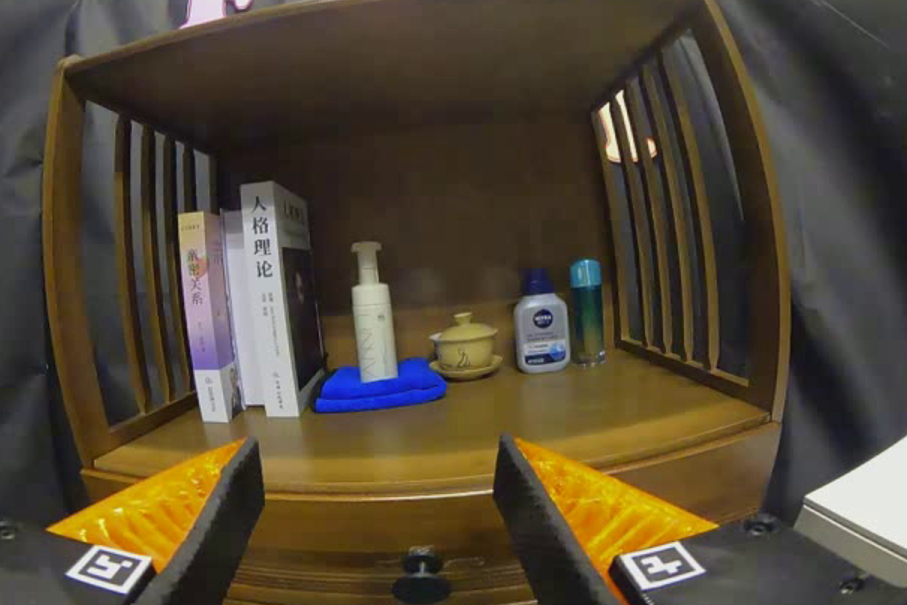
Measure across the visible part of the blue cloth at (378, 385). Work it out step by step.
Actual size: about 12.2 cm
Endpoints: (320, 393), (442, 378)
Apparent size = sqrt((442 - 320)^2 + (393 - 378)^2) = 123 px
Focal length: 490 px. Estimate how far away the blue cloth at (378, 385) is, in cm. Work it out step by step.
Distance = focal length * actual size / apparent size = 490 * 12.2 / 123 = 48.6 cm
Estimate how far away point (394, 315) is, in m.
0.63
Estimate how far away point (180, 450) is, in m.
0.36
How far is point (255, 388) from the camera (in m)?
0.48
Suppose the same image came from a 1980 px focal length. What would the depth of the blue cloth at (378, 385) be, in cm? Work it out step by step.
Distance = focal length * actual size / apparent size = 1980 * 12.2 / 123 = 196.4 cm
